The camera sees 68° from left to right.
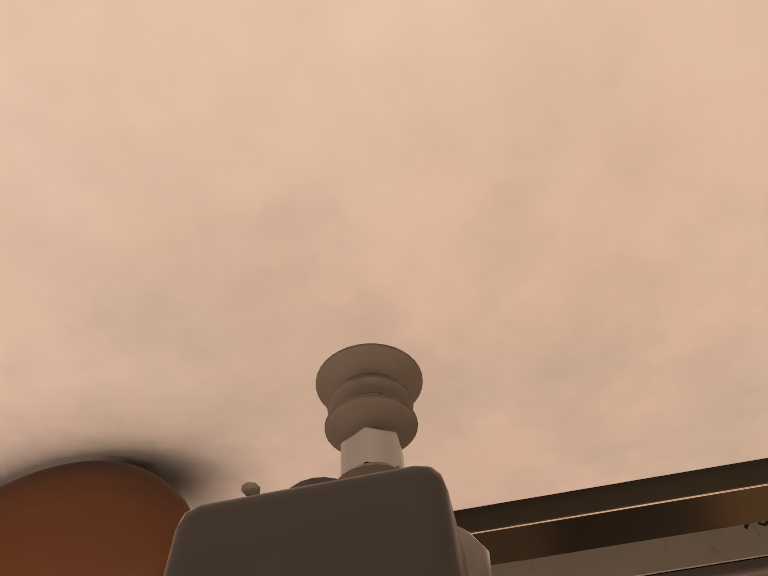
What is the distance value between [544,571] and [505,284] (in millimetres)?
325

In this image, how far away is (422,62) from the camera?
16.8 centimetres

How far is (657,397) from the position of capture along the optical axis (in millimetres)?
257

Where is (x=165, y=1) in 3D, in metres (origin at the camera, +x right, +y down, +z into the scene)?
(-0.059, -0.077, 0.155)

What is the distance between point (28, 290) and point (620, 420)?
0.252m

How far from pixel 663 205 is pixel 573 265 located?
36mm

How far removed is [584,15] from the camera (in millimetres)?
162

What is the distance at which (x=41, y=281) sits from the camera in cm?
20.5

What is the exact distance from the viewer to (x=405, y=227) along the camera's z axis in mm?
200

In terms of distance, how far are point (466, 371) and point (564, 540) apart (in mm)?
169

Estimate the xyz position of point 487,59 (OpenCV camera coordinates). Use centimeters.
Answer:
(3.0, -6.7, 16.8)

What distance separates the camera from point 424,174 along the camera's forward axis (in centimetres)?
18.8

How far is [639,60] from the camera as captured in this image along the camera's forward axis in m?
0.170

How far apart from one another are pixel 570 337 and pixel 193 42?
17.3 centimetres

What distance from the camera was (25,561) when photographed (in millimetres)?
222

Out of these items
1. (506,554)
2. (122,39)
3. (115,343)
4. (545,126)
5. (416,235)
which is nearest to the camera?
(122,39)

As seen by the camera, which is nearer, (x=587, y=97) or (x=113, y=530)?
(x=587, y=97)

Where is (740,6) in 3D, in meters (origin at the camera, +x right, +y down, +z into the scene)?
(0.102, -0.080, 0.163)

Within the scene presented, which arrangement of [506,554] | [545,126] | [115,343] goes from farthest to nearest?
[506,554] → [115,343] → [545,126]

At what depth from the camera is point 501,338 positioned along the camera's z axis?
23.2cm

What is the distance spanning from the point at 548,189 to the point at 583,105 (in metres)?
0.029

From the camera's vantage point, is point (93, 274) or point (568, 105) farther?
point (93, 274)

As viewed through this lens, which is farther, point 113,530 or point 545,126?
point 113,530
